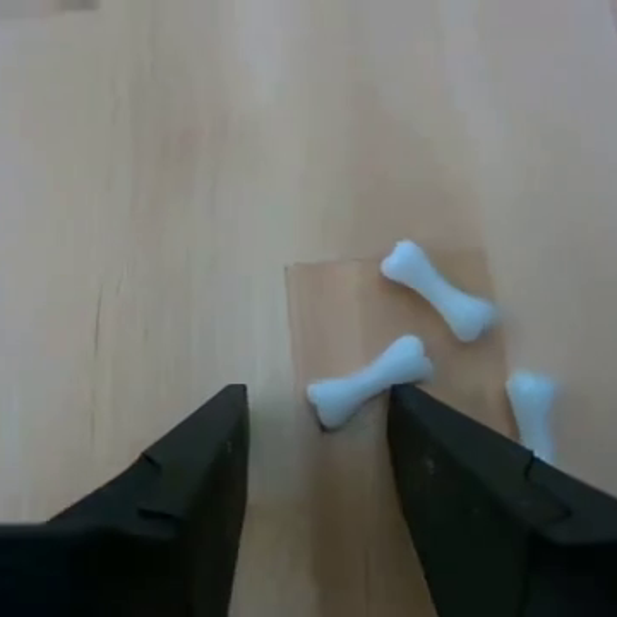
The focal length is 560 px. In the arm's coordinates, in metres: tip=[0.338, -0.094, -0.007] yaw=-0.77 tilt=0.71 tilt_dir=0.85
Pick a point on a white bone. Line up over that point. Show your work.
White bone: pixel (333, 407)
Spot straight below the gripper: (321, 410)
Offset right in the picture ≈ 0.002 m
Offset up in the picture ≈ 0.001 m
Picture right, in the arm's axes = (cos(yaw), sin(yaw)) = (cos(-0.77), sin(-0.77)) = (0.718, -0.696)
Picture up, in the arm's axes = (-sin(yaw), cos(yaw)) = (0.696, 0.718)
Move = offset right · picture right + offset up · picture up = 0.002 · (0.718, -0.696) + 0.001 · (0.696, 0.718) = (0.002, -0.001) m
Target = tip + move = (0.338, -0.094) + (0.002, -0.001) = (0.340, -0.095) m
Length of the move = √(0.002² + (-0.001)²) = 0.002 m
Already lined up (within 0.02 m)? 0.002 < 0.02, so yes
